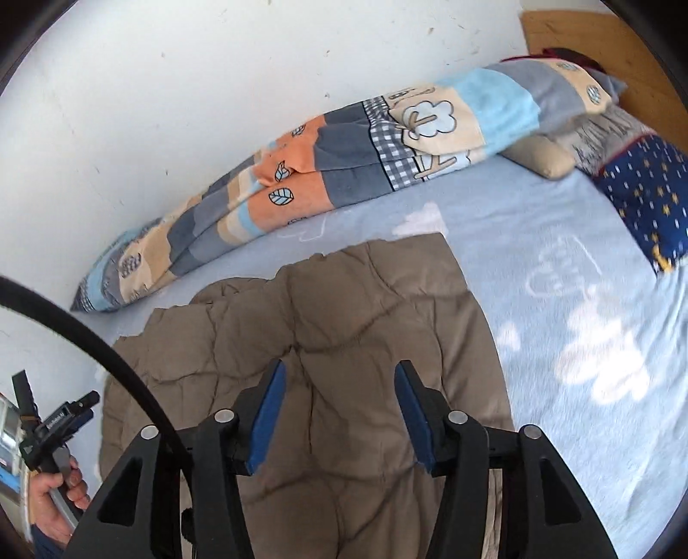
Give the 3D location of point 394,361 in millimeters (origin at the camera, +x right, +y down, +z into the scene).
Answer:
(34, 41, 160)

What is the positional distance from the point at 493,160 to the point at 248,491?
61.9 cm

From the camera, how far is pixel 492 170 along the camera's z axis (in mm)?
402

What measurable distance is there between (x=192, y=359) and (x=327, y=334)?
0.132 metres

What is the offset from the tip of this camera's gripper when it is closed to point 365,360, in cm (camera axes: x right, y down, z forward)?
(1.5, 0.5, 3.5)

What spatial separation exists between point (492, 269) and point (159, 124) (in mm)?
1149

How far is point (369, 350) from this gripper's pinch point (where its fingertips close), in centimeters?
4.3

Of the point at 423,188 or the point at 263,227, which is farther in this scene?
the point at 263,227

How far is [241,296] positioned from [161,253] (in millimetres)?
534

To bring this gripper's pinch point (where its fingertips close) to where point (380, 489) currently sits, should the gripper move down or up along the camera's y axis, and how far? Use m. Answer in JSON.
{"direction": "down", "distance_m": 0.074}

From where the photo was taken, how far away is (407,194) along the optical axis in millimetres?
447

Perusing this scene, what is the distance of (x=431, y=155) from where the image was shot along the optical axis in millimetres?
398

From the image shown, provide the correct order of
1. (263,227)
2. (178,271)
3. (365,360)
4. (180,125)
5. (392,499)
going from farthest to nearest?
(180,125)
(178,271)
(263,227)
(365,360)
(392,499)

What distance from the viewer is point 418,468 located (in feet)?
0.401

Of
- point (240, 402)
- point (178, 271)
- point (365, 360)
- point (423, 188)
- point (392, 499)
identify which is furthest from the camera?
point (178, 271)

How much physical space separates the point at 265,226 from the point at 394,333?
1.434 ft

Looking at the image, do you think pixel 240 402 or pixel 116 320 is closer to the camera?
pixel 240 402

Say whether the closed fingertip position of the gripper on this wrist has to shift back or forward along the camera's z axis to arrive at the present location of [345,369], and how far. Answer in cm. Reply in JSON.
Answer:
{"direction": "forward", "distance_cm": 3.6}

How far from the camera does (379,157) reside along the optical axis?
422 millimetres

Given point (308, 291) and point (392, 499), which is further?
point (308, 291)

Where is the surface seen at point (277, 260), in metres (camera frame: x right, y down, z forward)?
(-0.116, -0.065, 0.477)

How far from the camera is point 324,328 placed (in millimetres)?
185

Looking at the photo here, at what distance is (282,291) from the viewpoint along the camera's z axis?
214 mm

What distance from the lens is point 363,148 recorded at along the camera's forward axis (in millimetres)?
421

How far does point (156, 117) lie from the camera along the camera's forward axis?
65.1cm

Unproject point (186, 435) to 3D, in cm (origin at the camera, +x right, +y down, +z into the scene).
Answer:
(-5.1, 4.7, 6.8)

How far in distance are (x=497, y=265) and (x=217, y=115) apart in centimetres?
96.2
